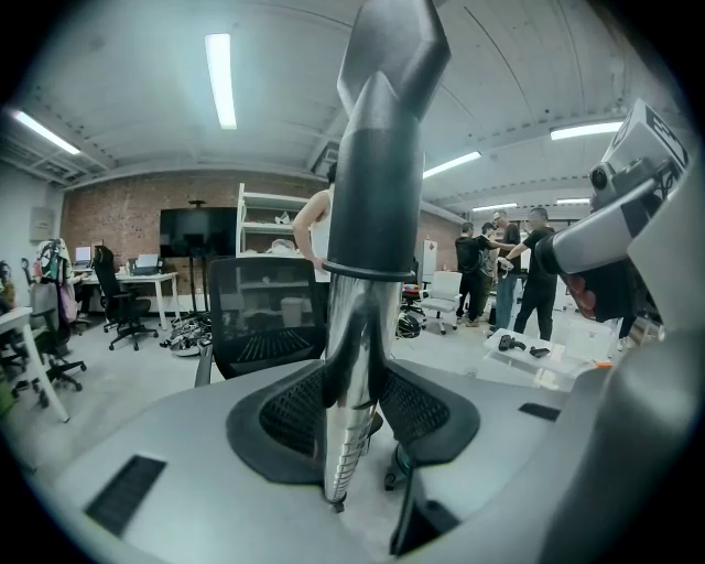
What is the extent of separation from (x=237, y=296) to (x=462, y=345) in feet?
8.344

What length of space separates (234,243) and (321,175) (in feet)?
7.147

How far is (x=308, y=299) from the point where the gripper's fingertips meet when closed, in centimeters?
74.2

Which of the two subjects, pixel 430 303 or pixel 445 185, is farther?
pixel 445 185

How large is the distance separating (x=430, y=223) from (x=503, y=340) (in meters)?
4.848

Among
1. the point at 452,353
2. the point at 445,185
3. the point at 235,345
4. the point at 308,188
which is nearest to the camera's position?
the point at 235,345

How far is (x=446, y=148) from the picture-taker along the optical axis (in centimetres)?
228.6

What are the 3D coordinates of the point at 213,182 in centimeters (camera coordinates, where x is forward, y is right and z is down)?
(225.5, -250.8, -177.2)

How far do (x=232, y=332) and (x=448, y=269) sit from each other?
6636 mm

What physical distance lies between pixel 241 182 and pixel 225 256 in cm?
147.0

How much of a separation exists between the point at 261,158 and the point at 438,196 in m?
4.869

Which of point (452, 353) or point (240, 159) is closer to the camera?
point (452, 353)

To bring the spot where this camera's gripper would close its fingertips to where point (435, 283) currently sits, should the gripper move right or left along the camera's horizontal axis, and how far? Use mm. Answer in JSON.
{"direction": "right", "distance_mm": 1496}

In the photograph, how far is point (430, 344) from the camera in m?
2.041

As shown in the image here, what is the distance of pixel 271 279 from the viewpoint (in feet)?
2.462

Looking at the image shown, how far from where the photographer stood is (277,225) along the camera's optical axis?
235.9 centimetres

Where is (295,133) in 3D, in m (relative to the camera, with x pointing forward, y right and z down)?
(2.132, -0.910, -2.379)

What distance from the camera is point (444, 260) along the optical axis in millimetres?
5558

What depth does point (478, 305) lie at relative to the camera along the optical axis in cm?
267.9

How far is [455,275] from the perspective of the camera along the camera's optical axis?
256.6cm

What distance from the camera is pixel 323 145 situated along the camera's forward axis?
2326 millimetres

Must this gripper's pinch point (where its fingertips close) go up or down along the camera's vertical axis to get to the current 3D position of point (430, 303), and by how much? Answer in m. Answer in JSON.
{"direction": "down", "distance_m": 0.323}

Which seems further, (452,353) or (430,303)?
(430,303)

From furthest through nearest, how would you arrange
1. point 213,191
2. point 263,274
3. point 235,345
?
point 213,191 → point 263,274 → point 235,345

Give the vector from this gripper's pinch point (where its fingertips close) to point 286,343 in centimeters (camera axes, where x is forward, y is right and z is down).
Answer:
(61.7, -31.1, 24.2)

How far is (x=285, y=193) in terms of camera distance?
2.937m

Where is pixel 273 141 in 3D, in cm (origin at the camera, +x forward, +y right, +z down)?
(225.2, -135.1, -240.3)
